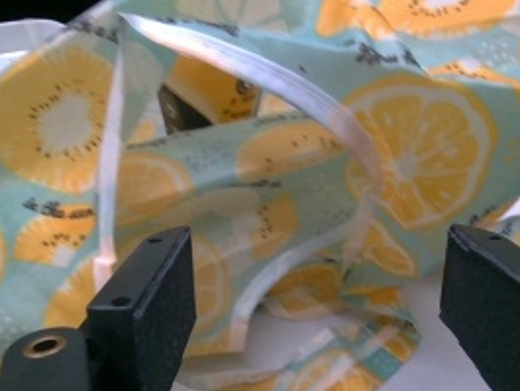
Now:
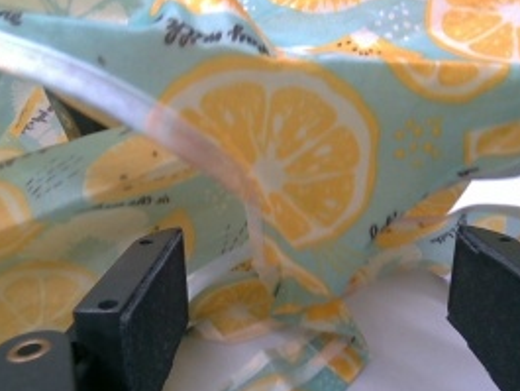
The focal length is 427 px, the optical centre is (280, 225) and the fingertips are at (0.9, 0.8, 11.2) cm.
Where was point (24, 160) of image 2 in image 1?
[176, 140]
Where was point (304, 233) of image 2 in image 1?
[417, 217]
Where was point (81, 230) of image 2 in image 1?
[206, 204]
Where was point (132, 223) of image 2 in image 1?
[246, 202]
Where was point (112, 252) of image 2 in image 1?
[227, 227]
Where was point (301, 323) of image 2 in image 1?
[364, 305]
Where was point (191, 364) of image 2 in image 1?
[263, 336]
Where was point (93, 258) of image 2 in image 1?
[211, 230]
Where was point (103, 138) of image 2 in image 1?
[241, 128]
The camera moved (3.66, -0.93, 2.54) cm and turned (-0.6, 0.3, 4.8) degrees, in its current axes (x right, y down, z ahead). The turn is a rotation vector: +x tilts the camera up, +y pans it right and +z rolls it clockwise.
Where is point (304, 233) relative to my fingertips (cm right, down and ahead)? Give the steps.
Same point in image 1: (417, 217)
Lens distortion: small
Without the rotation = (417, 217) rotated by (0.6, -0.3, -4.8) degrees = (413, 201)
Shift in x = 413 - 304 = 109 px
Pixels from centre = 413 - 280 = 133 px
Depth = (focal length · move right - pixels from centre · move ahead) / shift = (427 · 3.66 - 133 · 2.54) / 109 = (1562.82 - 337.82) / 109 = 1225 / 109 = 11.2 cm
Right of the camera = (x - centre x) · depth / focal length = (304 - 280) · 11.2 / 427 = 0.6 cm
Down from the camera = (y - centre y) · depth / focal length = (233 - 225) · 11.2 / 427 = 0.2 cm
From the fingertips = (right, down, depth) - fingertips = (0.6, 0.2, 11.2) - (0.9, 0.8, 11.2) = (-0.3, -0.6, 0.0) cm
Between the fingers? yes
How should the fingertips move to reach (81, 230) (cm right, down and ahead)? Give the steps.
Same point in image 1: (206, 204)
Lens distortion: small
Without the rotation = (206, 204) rotated by (0.6, -0.3, -4.8) degrees = (202, 206)
Shift in x = 202 - 81 = 121 px
Pixels from centre = 202 - 280 = -78 px
Depth = (focal length · move right - pixels from centre · move ahead) / shift = (427 · 3.66 - (-78) · 2.54) / 121 = (1562.82 - (-198.12)) / 121 = 1760.94 / 121 = 14.6 cm
Right of the camera = (x - centre x) · depth / focal length = (81 - 280) · 14.6 / 427 = -6.8 cm
Down from the camera = (y - centre y) · depth / focal length = (230 - 225) · 14.6 / 427 = 0.2 cm
From the fingertips = (right, down, depth) - fingertips = (-6.8, 0.2, 14.6) - (0.9, 0.8, 11.2) = (-7.7, -0.6, 3.4) cm
Between the fingers? no
